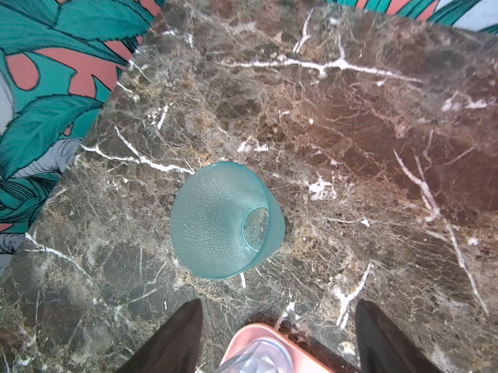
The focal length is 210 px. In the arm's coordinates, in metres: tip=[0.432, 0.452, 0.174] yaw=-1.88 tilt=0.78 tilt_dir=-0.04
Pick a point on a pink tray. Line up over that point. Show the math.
Pink tray: pixel (251, 330)
Going straight down, the gripper lands at: (308, 278)
Offset right in the image ≈ -0.065 m
Offset up in the image ≈ -0.051 m
Image right, in the arm's axes = (cos(yaw), sin(yaw)) = (cos(-1.88), sin(-1.88)) = (-0.304, -0.953)
Image up, in the arm's axes = (-sin(yaw), cos(yaw)) = (0.953, -0.304)
Move = offset right × image right + offset up × image up = -0.065 × (-0.304, -0.953) + (-0.051) × (0.953, -0.304) = (-0.029, 0.077) m
Target = tip + move = (0.432, 0.452) + (-0.029, 0.077) = (0.403, 0.529) m
Length of the move = √((-0.029)² + 0.077²) = 0.082 m
Lined up already (within 0.02 m)? 0.082 ≥ 0.02, so no
